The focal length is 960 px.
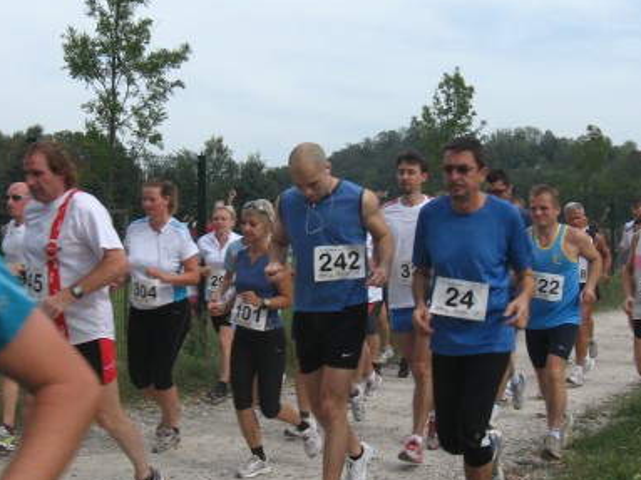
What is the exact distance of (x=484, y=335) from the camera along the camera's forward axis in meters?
5.42

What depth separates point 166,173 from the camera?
12111 mm

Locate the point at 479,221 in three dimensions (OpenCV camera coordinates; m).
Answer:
(0.93, -0.11, 5.64)

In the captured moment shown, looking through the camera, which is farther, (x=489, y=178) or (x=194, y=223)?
(x=194, y=223)

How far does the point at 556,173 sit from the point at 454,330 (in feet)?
160

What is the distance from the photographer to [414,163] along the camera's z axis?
25.6 ft

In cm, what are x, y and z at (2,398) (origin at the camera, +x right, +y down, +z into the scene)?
(-251, 125, 753)

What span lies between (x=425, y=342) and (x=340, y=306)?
182 centimetres

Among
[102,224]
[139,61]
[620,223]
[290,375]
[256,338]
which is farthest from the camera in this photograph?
[620,223]

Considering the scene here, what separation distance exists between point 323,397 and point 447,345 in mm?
784

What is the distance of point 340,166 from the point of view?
7316 centimetres

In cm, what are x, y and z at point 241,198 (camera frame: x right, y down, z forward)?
(-114, -60, 1387)

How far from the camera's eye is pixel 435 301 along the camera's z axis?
5.56 meters

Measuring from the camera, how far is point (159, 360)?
7.00 metres

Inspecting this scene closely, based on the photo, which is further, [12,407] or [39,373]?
[12,407]

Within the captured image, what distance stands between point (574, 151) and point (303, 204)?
4188 cm

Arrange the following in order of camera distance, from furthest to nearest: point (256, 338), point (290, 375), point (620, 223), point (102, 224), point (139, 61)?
point (620, 223)
point (139, 61)
point (290, 375)
point (256, 338)
point (102, 224)

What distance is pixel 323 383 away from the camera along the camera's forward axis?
562 centimetres

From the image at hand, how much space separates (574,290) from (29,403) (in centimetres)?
677

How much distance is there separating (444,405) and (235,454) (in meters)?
2.54

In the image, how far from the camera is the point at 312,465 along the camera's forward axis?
708 cm

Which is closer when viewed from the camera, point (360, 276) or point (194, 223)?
point (360, 276)

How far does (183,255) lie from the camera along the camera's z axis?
7.33 m
